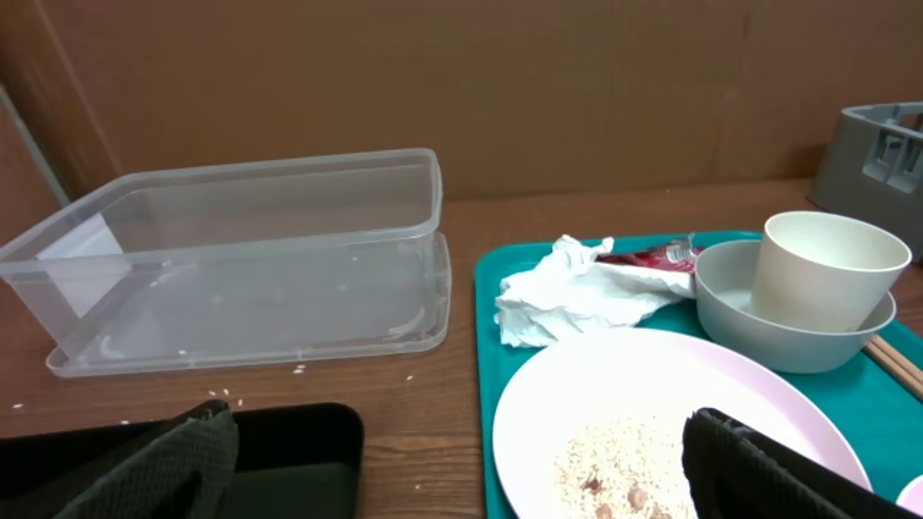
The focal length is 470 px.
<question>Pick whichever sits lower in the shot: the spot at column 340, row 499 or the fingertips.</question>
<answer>the spot at column 340, row 499</answer>
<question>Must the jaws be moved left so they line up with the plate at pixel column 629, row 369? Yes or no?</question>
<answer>no</answer>
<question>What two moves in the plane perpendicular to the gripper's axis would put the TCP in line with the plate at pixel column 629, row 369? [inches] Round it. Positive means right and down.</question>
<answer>(+4, +5)</answer>
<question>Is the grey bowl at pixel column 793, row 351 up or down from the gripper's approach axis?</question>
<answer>down</answer>
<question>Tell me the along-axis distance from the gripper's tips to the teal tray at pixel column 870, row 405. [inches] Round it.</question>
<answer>6</answer>
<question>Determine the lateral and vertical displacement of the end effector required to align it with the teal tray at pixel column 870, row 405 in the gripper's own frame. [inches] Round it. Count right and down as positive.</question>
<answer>(+10, +5)</answer>
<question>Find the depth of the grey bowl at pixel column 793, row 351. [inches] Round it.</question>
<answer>11</answer>
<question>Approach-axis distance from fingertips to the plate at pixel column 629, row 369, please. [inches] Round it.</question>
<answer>7</answer>
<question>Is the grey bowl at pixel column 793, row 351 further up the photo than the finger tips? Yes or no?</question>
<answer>yes</answer>
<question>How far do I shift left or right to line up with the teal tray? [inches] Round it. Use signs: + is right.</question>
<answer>+10</answer>
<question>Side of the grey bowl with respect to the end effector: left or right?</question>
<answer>right</answer>
